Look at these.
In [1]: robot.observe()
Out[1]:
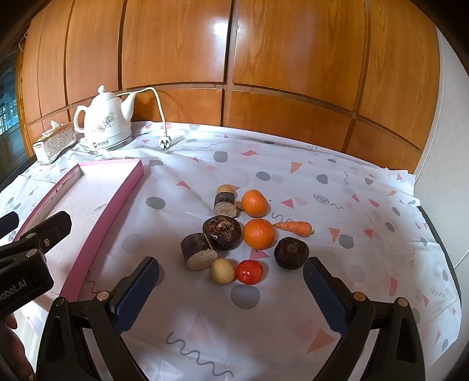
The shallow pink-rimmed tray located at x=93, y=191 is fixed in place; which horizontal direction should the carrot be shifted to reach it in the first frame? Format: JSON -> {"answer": "left"}
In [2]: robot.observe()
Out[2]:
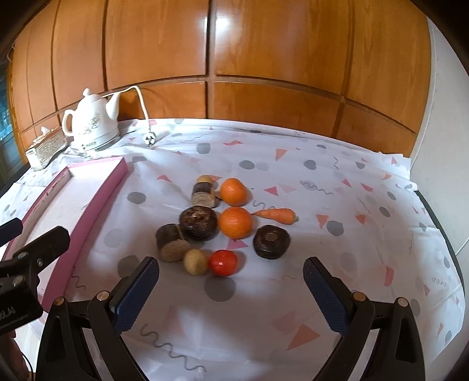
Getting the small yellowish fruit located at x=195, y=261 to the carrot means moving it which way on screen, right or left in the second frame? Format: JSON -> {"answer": "right"}
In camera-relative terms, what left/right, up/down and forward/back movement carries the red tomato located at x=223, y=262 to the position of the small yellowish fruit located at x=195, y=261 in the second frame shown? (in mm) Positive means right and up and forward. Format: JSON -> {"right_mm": -26, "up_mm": 0, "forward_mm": -1}
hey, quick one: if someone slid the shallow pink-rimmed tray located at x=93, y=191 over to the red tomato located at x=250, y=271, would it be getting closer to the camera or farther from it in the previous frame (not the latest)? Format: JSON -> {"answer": "closer"}
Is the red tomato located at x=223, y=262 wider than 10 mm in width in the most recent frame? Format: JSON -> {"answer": true}
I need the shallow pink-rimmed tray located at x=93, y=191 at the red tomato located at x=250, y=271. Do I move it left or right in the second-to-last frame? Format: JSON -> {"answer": "right"}
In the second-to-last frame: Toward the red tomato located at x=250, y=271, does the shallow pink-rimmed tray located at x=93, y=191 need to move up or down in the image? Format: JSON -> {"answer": "down"}
